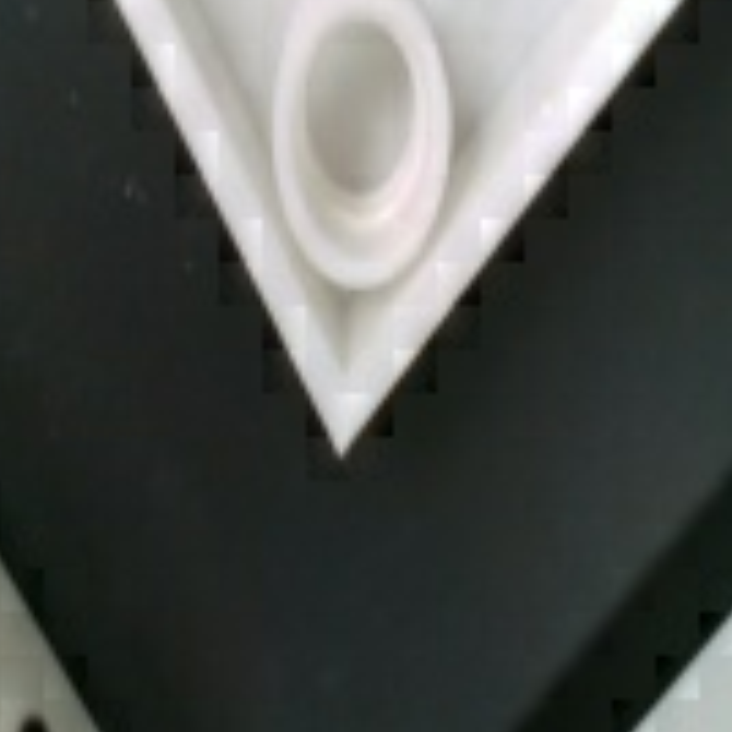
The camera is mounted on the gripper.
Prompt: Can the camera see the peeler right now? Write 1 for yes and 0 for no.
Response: 0

Prompt: is there a round socket here
Write 1 for yes and 0 for no.
Response: 1

Prompt: Measure how far the point at 701,669 and the point at 95,188 are from each other. (in centimetres)
Response: Around 14.8 centimeters.

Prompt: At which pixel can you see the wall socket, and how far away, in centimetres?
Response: I can't spot any wall socket.

Prompt: how much farther is the point at 40,712 compared to the point at 281,155
(in centimetres)
Response: Just about 2.7 centimeters.

